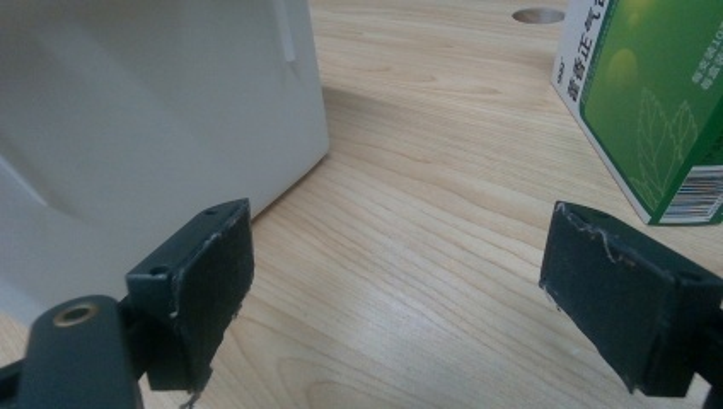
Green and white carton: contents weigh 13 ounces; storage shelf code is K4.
**Question:** How distant is the point located at (154, 109) from point (505, 171)? Report lengths in m.
**Answer:** About 0.166 m.

**Question:** Let me know the depth of the green carton located at (648, 103). Report lengths in m.
**Answer:** About 0.156 m.

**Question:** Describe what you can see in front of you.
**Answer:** Two dark, worn gripper jaws are open above a light wood-grain surface. A plain white object with flat sides stands on the left, and a green and white carton with printed text and a barcode is on the right. There is a round hole in the surface toward the back.

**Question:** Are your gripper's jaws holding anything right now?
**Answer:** No, the jaws are open with nothing between them.

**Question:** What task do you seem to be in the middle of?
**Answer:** It isn't clear, but with the gripper open near objects on a table, I may be about to pick something up.

**Question:** How far from the camera would you say point (681, 132) is? Report lengths in m.
**Answer:** About 0.139 m.

**Question:** The green carton located at (648, 103) and point (193, 46): distance? Report lengths in m.
**Answer:** About 0.183 m.

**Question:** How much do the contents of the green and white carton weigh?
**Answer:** The contents of the carton weigh 13 ounces.

